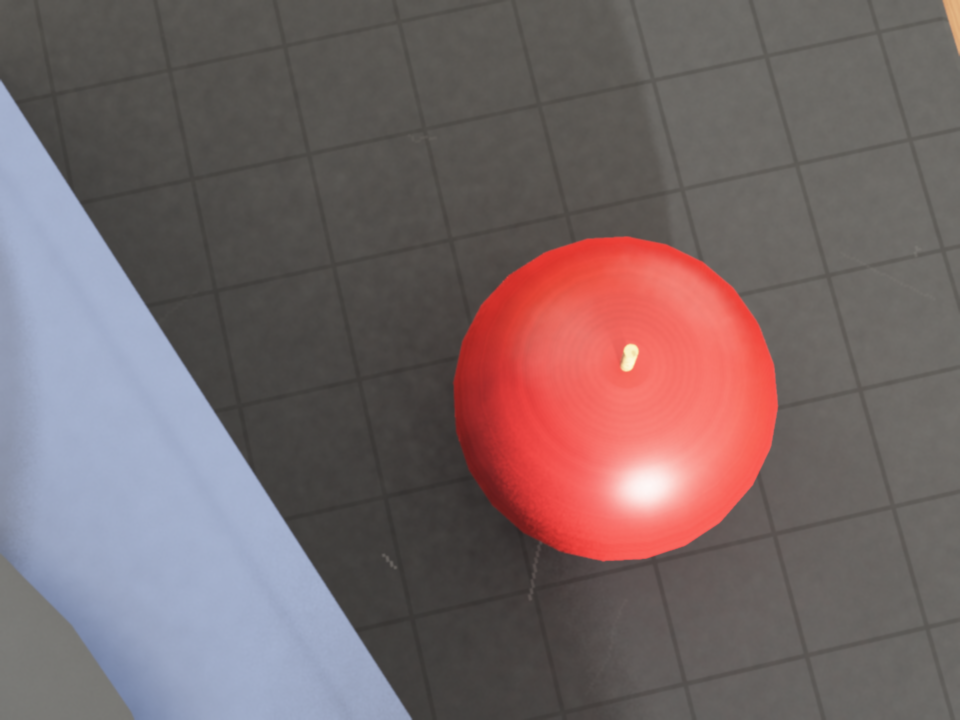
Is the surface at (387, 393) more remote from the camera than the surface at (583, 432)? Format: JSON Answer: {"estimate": true}
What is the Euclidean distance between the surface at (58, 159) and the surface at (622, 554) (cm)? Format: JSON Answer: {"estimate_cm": 15.2}
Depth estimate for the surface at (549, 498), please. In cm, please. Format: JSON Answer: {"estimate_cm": 36.7}
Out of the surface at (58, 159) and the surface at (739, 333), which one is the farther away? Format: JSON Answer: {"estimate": "surface at (58, 159)"}
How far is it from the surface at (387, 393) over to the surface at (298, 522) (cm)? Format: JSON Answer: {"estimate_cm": 3.3}
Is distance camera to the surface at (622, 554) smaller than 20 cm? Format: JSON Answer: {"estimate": false}
